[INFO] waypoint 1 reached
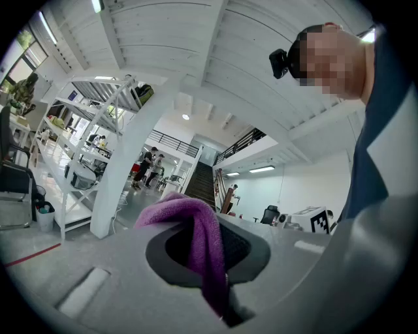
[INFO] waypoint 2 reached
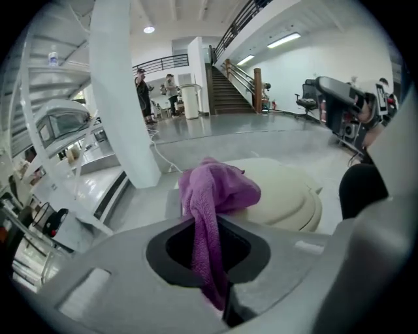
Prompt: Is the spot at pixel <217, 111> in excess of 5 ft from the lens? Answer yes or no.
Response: yes

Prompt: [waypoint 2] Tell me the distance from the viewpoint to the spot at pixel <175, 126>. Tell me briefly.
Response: Estimated at 4.8 ft.

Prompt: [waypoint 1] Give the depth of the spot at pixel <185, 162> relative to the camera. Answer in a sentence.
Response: I'd estimate 22.1 ft.

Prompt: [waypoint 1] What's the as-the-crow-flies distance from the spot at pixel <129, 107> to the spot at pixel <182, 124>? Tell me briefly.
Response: 20.2 ft or so.

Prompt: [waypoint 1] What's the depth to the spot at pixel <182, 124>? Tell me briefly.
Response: Approximately 22.5 ft.

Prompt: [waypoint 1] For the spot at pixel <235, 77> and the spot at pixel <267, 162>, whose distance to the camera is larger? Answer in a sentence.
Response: The farther one is the spot at pixel <267, 162>.

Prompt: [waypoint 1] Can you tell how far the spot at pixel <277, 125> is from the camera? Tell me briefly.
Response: 5.4 ft, roughly.

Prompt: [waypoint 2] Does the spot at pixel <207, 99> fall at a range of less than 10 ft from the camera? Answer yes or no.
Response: yes

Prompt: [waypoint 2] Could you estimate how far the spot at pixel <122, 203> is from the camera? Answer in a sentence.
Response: That's 2.0 ft.

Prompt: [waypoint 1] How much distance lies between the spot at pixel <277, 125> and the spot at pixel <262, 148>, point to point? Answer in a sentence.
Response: That's roughly 2.6 ft.

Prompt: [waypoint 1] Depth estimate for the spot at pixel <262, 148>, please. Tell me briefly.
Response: Roughly 7.7 ft.

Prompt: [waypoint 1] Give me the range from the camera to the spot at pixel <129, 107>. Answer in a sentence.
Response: It's roughly 3.8 ft from the lens.

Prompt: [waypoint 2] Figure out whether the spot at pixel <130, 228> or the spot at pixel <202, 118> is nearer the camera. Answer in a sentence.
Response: The spot at pixel <130, 228> is closer.

